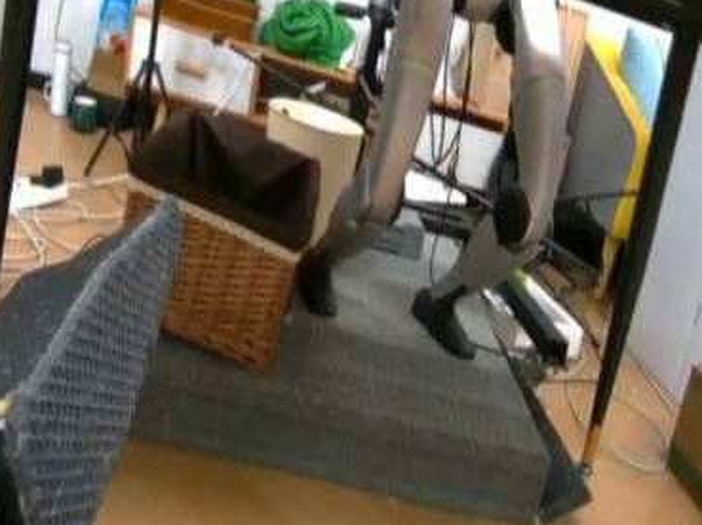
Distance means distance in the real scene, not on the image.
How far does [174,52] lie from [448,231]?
113.8cm

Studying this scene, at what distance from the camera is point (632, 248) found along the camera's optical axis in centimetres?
120.8

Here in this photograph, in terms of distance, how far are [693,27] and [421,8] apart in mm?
483

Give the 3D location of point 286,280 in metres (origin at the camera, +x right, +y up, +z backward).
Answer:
(-0.109, -0.022, -1.092)

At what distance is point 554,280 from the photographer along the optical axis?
92.60 inches

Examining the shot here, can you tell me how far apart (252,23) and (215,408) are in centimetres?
152.9

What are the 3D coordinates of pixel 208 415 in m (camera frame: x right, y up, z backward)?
(-0.241, -0.196, -1.088)

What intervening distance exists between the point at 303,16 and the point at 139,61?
63.2 centimetres

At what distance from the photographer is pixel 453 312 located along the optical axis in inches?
56.20

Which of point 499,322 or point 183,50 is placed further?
point 183,50

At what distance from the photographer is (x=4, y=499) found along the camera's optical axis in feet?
0.249

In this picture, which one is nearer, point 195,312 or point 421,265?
point 195,312

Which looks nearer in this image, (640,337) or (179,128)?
(179,128)

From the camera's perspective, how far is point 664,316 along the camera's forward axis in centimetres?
184.7

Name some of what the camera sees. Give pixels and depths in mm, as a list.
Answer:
- wicker basket (215, 265): 1084 mm

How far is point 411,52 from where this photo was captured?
43.99 inches

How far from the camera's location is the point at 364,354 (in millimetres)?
1277

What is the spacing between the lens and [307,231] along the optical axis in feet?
3.593
